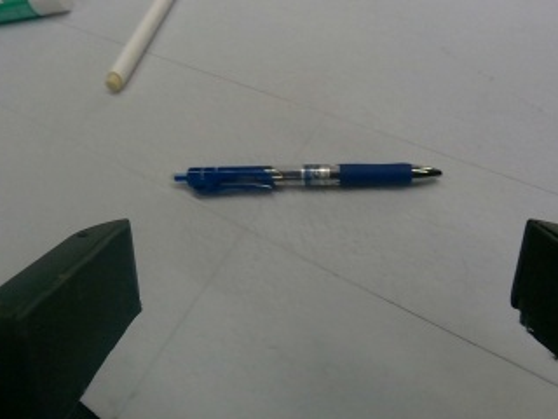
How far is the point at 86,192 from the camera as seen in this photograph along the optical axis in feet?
0.771

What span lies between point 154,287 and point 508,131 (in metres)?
0.218

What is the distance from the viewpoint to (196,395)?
0.169m

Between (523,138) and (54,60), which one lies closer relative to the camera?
(523,138)

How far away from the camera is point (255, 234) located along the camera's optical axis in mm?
205

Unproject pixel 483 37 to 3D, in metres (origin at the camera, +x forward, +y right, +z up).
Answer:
(0.259, 0.143, 0.120)

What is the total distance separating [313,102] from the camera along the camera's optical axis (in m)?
0.249

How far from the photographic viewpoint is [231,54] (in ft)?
0.927

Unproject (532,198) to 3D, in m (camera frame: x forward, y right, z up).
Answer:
(0.196, 0.134, 0.006)

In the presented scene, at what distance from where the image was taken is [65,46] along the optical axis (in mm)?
314

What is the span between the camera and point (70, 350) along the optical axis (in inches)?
2.63

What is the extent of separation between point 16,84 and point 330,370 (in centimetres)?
31.0

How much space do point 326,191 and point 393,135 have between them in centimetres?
5.6

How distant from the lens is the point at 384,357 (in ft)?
0.547

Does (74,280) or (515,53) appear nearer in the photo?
(74,280)

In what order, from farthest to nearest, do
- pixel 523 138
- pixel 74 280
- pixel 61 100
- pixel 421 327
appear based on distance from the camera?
pixel 61 100, pixel 523 138, pixel 421 327, pixel 74 280

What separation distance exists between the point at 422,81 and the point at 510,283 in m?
0.140

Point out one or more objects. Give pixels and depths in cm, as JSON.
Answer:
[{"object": "blue pen", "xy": [309, 177], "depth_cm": 21.1}]
